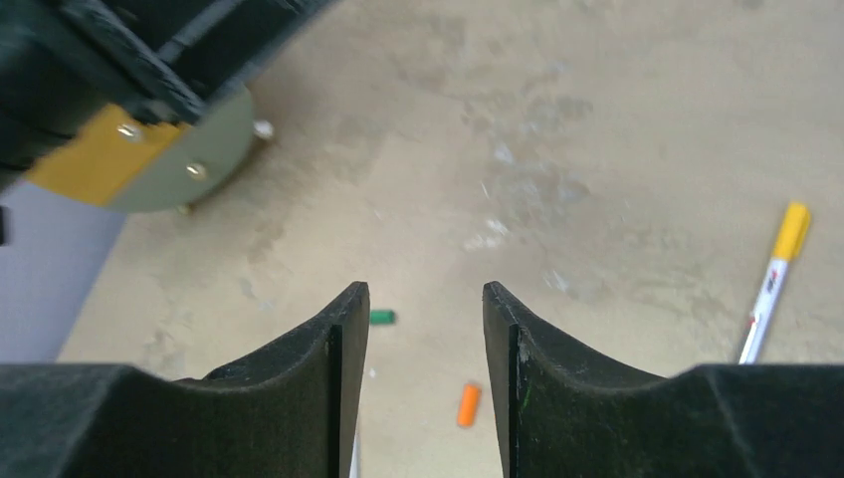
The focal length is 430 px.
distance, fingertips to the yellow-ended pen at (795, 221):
11 inches
